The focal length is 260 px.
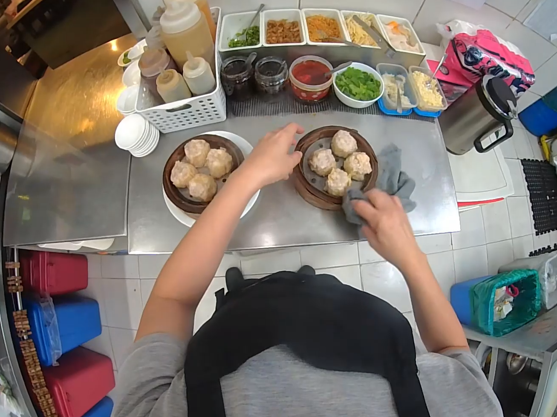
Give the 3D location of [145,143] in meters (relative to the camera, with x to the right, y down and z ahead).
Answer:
(-0.264, -0.131, 0.463)

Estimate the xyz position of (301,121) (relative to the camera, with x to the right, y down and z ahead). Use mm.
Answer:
(46, -176, 510)

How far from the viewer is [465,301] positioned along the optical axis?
1.01 meters

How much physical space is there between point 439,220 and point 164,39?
0.61m

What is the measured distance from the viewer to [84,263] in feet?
4.02

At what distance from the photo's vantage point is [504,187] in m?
0.59

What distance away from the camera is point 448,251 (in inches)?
49.06

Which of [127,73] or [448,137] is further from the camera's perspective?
[448,137]

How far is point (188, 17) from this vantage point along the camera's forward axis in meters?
0.32

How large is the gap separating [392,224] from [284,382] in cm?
26.0

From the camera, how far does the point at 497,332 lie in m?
0.77

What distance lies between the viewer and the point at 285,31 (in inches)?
19.70

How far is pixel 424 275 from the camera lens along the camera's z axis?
336mm

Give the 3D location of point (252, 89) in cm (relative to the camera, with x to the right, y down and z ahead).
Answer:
(-5.6, -24.5, 49.8)

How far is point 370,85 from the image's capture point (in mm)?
472

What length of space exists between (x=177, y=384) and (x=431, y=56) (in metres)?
0.82

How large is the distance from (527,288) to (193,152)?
159.0cm

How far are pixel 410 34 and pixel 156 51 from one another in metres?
0.55

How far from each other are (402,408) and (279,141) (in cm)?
34.2
